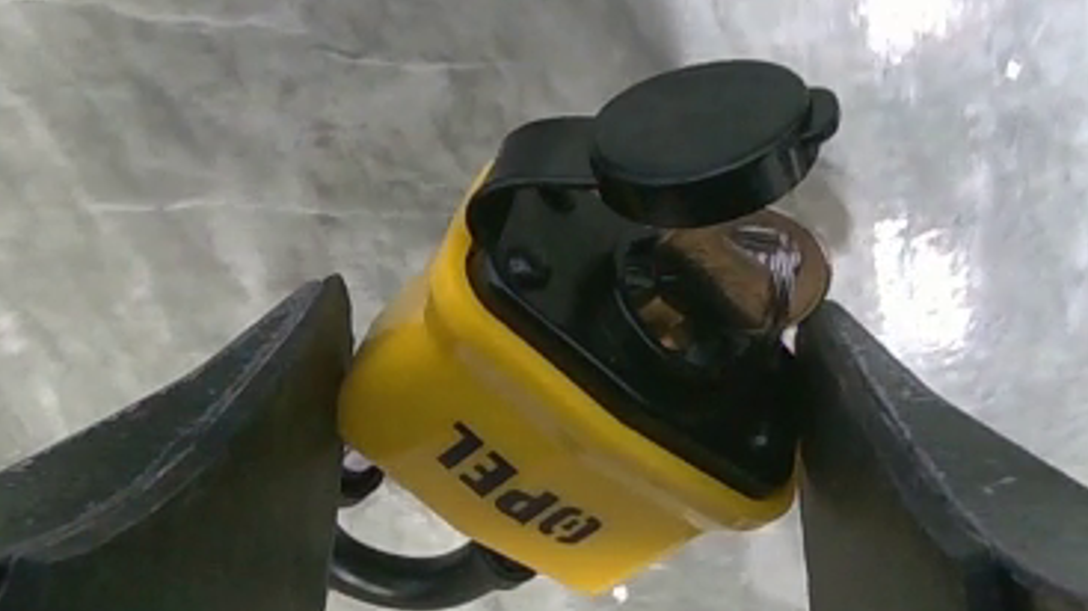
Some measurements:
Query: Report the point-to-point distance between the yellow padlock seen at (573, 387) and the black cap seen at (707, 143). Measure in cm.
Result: ~3.0cm
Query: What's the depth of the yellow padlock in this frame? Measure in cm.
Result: ~12.0cm
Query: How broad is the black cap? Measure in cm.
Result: ~2.2cm
